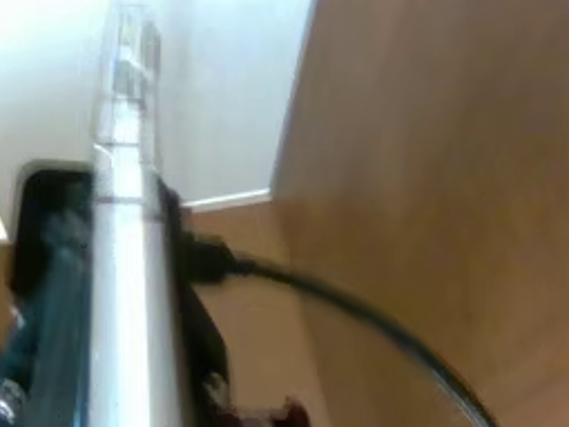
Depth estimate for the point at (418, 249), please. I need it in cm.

55.3

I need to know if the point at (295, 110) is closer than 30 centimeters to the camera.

no

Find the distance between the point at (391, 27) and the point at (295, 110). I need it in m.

0.279

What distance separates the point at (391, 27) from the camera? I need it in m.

0.546

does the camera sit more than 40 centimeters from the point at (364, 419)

yes

